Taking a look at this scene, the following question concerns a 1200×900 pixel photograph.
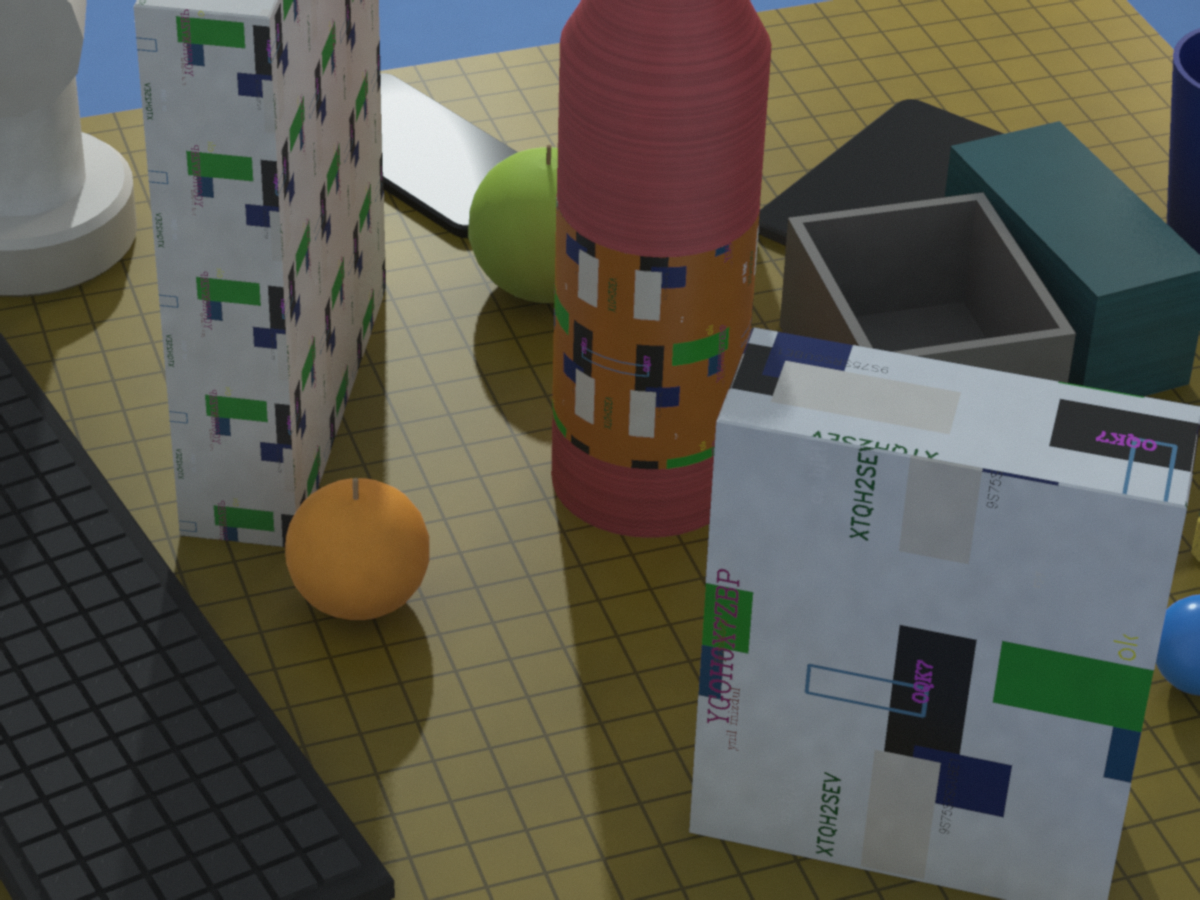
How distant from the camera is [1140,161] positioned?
5.076ft

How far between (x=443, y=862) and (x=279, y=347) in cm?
23.3

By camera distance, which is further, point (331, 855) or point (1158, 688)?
point (1158, 688)

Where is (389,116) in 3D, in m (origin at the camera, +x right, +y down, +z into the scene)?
(-0.114, -0.181, 1.547)

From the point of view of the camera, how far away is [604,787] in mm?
1168

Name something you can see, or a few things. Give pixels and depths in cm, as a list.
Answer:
- block [1092,255]: 135.3 cm

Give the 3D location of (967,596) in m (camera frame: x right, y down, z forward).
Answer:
(0.134, 0.053, 1.035)

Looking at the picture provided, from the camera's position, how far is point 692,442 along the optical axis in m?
1.262

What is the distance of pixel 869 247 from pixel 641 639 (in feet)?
0.879

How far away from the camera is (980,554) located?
102.1 cm

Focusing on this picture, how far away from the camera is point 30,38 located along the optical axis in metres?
1.339

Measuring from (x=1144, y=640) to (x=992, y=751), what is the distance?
8.4cm

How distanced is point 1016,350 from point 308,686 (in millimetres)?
362

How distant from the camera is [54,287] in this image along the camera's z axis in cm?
142.0

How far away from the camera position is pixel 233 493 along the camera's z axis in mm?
1263

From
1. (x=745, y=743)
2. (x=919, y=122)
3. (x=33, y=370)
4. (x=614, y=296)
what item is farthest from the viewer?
(x=919, y=122)

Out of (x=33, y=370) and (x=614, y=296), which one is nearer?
(x=614, y=296)

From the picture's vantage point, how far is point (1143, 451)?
100.8 centimetres
